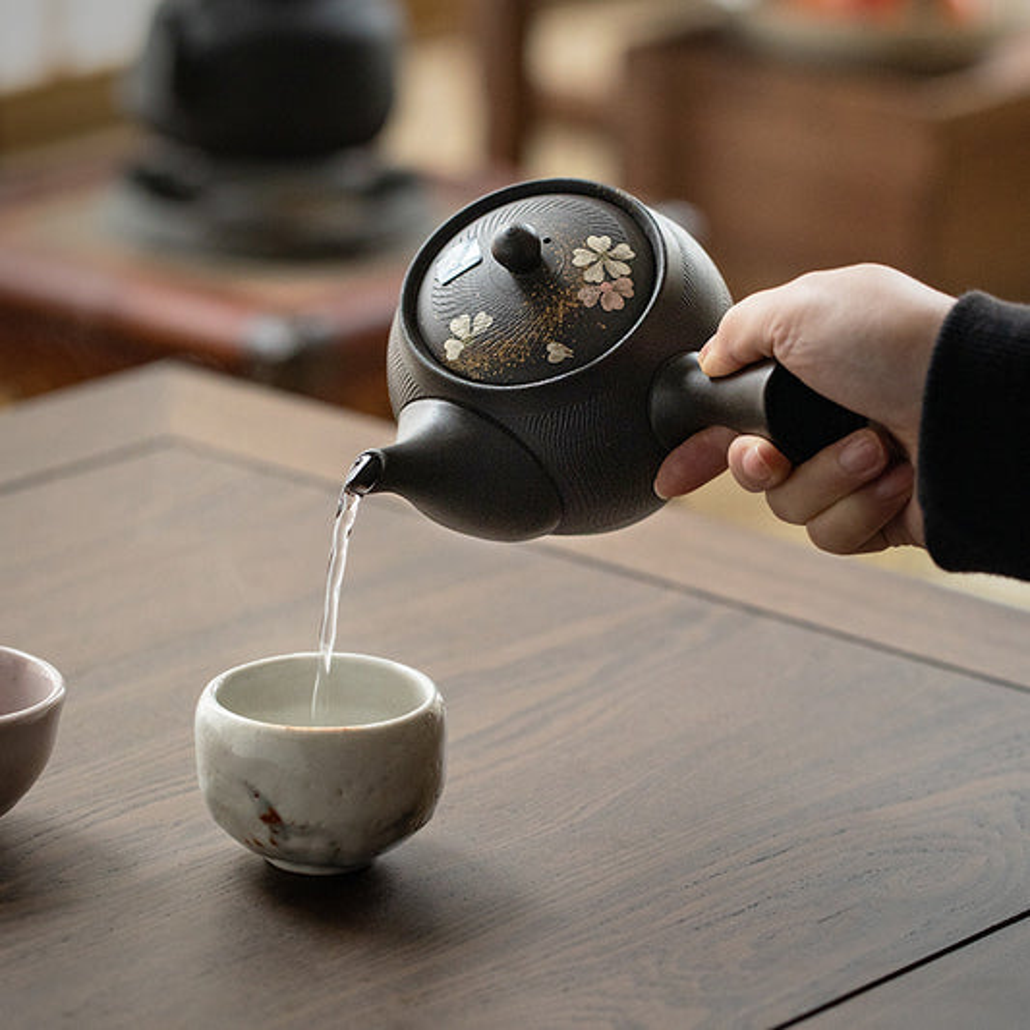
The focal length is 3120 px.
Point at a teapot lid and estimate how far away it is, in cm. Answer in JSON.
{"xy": [534, 281], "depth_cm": 101.7}
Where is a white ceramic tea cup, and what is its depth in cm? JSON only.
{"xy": [323, 760], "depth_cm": 95.5}
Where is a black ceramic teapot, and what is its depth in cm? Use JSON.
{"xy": [565, 366], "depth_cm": 100.9}
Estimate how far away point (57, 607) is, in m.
1.175
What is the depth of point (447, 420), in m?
1.021
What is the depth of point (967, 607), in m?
1.190
